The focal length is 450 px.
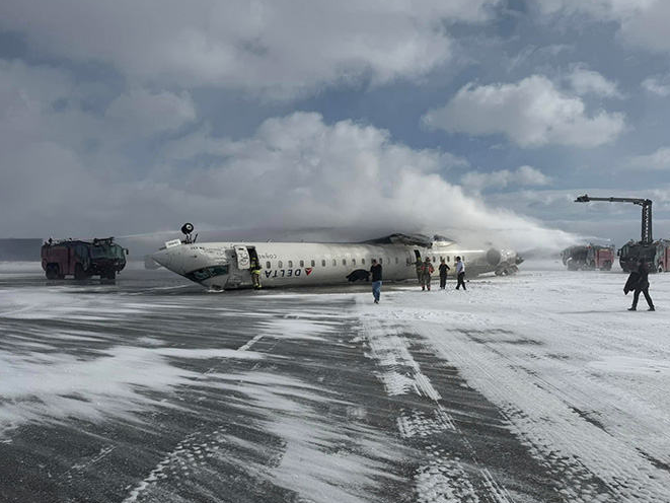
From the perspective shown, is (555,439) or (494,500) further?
(555,439)

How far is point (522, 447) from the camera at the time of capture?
4369mm

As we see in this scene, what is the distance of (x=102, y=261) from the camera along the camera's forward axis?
120ft

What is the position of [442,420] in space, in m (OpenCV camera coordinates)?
(1.22, 1.92, 5.15)

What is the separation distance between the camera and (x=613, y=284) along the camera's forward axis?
2786 cm

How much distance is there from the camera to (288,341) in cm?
1033

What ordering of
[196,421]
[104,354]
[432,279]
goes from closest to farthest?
1. [196,421]
2. [104,354]
3. [432,279]

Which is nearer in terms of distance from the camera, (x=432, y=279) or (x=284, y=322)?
(x=284, y=322)

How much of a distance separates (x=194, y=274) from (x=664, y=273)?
46154 millimetres

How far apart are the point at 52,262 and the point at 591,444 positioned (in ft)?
141

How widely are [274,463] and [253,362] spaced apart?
4.22 m

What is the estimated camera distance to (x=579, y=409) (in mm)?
5499

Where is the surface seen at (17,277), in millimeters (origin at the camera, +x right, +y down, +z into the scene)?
(-31779, 2615, 45705)

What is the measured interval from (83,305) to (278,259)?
34.4ft

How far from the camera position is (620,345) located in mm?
9396

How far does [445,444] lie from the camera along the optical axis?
445cm

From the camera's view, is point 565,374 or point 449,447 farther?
point 565,374

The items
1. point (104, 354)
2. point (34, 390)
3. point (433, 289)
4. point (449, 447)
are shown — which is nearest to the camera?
point (449, 447)

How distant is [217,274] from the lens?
24892 mm

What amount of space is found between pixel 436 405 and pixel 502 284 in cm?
2495

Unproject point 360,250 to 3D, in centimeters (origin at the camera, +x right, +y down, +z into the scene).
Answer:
(164, -2, 2927)

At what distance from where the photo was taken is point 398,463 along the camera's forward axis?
13.2 feet

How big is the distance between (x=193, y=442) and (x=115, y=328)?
906 cm
